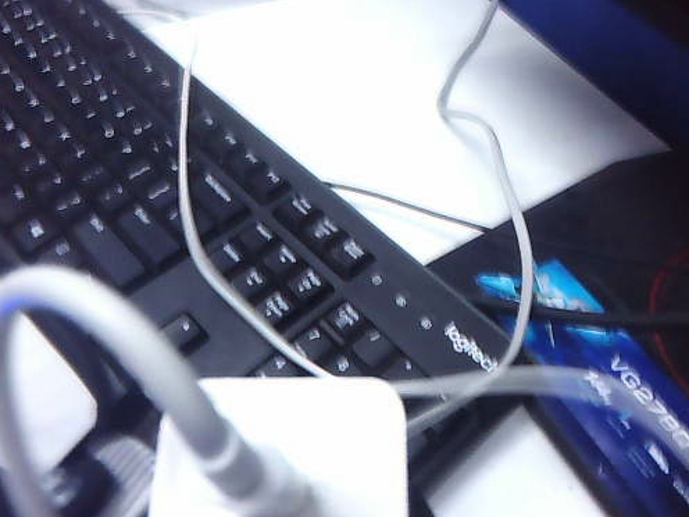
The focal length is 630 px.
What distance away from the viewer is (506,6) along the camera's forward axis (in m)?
0.499

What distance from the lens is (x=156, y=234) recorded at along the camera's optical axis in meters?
0.314

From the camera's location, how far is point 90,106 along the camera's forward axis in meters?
0.373

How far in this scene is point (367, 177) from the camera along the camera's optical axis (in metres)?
0.379

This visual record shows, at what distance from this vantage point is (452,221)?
35.6cm

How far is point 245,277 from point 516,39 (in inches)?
12.08

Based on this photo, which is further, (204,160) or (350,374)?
(204,160)

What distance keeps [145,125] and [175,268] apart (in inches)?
4.15

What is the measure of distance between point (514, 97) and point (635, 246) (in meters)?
0.145

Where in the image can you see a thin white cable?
[146, 352]

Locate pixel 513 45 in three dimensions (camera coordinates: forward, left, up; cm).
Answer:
(47.2, -12.7, 16.0)

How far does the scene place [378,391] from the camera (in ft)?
0.270

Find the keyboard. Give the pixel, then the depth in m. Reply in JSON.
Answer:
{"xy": [110, 170], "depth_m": 0.341}

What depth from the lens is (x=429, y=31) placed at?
48.2cm

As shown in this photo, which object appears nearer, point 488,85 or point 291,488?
point 291,488

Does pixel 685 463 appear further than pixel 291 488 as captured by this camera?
Yes

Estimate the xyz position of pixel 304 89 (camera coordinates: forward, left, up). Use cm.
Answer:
(43.3, 2.7, 11.6)

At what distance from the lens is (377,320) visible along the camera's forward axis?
0.282 meters

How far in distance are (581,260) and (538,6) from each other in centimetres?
23.6
